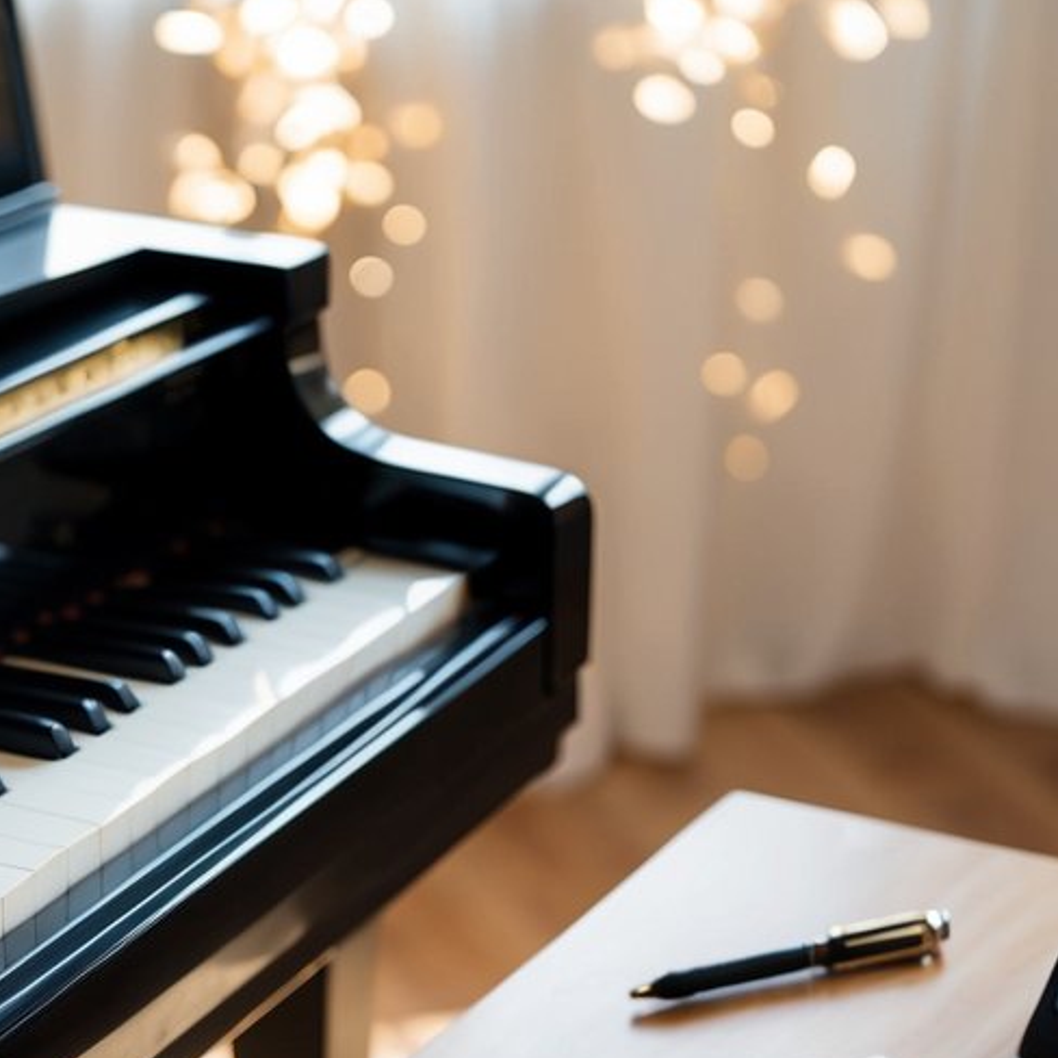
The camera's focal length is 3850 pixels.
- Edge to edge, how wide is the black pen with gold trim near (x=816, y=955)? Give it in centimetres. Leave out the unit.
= 1.0
